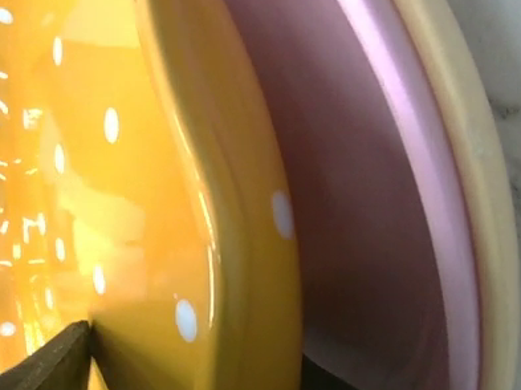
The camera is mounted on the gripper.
The distance from the fingertips to the pink plate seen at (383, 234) is 0.069 meters.
